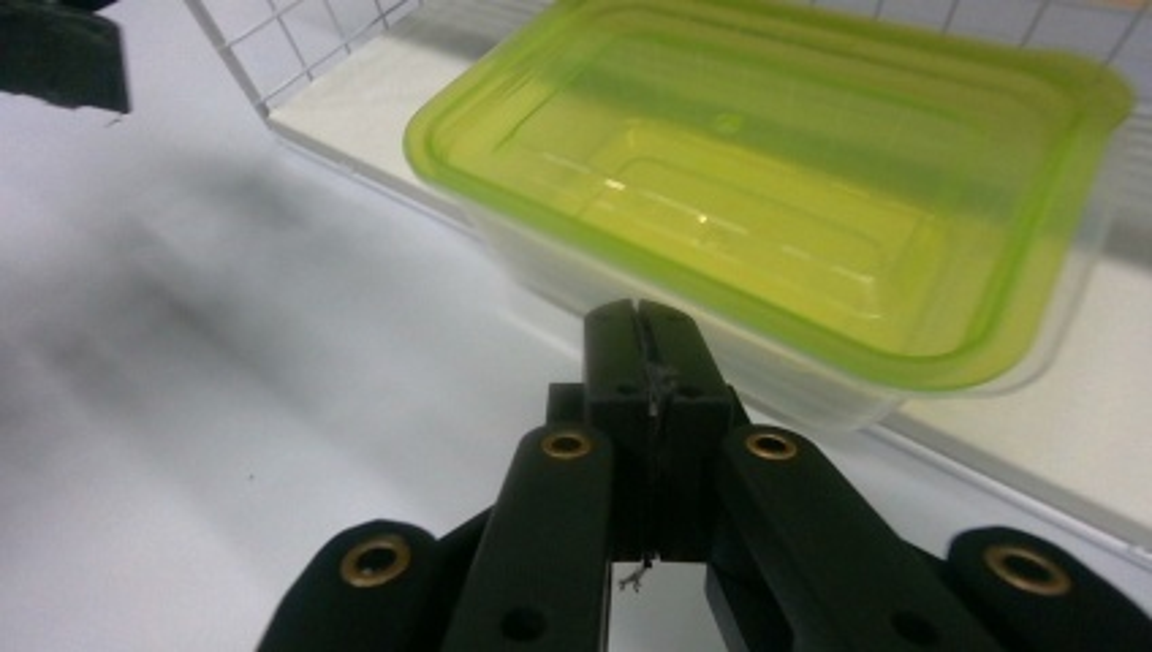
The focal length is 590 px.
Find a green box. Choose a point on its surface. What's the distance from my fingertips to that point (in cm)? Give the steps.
Where the fingertips would meet: at (621, 370), depth ≈ 11.2 cm
Green box: at (762, 175), depth ≈ 20.0 cm
Forward = object depth - fingertip depth = 20.0 - 11.2 = 8.8 cm
Right of the fingertips ≈ 5.5 cm
Down from the fingertips ≈ -6.0 cm
Distance = √(forward² + right² + down²) = √(8.8² + 5.5² + (-6.0)²) = 12.0 cm
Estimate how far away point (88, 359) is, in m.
0.212
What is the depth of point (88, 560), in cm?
16.8
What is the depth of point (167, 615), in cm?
15.7
